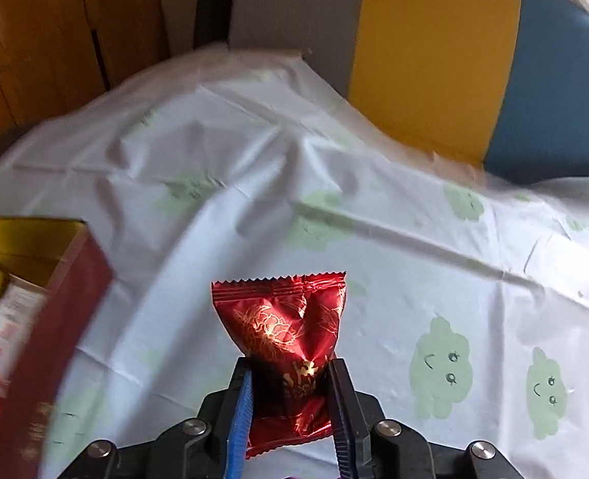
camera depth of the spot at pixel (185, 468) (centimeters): 5.4
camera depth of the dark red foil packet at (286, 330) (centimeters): 10.8
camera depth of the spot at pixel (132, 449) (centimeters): 6.1
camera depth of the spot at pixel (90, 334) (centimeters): 16.7
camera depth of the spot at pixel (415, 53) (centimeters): 61.2
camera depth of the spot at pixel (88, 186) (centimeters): 28.0
